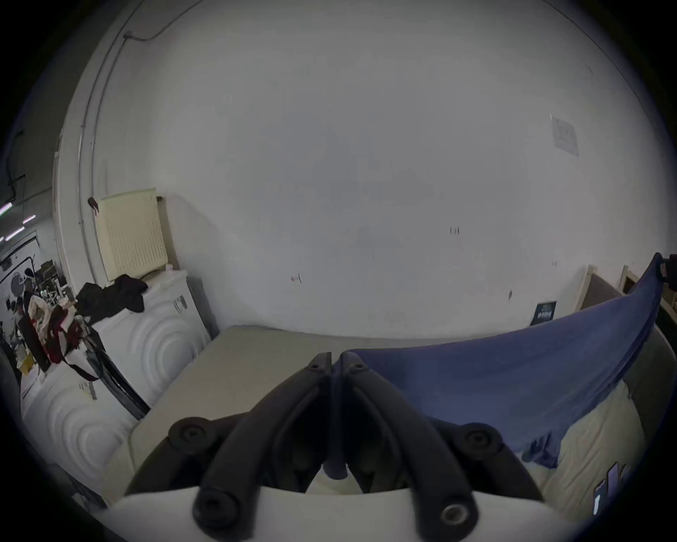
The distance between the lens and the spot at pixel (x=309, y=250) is 31.4 inches.
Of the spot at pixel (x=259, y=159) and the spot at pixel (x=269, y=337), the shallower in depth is the spot at pixel (x=259, y=159).
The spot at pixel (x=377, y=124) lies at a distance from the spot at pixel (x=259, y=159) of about 18.7 inches.
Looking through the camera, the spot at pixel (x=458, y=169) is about 22.5 inches away.
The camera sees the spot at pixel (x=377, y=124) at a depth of 22.5 inches.
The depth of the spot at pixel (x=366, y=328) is 34.7 inches.
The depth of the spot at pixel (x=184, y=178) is 30.4 inches.
